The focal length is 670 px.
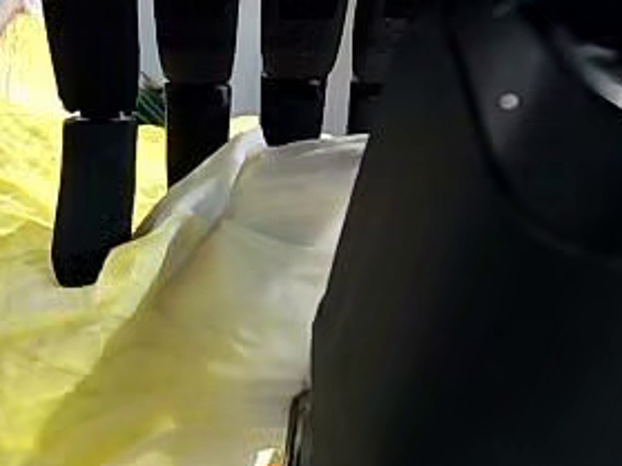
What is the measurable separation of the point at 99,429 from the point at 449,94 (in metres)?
0.113

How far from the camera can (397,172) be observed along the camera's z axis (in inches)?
2.51

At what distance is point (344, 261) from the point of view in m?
0.078

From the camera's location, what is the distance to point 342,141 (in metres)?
0.147

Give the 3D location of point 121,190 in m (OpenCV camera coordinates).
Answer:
(-0.043, -0.009, 0.150)

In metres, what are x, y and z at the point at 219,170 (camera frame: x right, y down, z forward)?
(-0.020, -0.014, 0.147)

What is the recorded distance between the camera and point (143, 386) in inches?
5.53

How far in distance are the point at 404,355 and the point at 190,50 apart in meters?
0.103

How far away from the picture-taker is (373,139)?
0.226 feet

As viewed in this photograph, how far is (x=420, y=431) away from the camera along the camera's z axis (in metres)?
0.070

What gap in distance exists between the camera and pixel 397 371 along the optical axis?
6.8cm

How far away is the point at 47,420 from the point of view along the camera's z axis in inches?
5.53

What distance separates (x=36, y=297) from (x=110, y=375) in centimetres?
2.4

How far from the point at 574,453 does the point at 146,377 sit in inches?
3.75

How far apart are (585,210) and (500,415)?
0.022 meters

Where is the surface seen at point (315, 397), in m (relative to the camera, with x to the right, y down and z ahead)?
(0.000, 0.021, 0.089)

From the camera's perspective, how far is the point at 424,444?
2.76 inches

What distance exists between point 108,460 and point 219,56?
0.091m
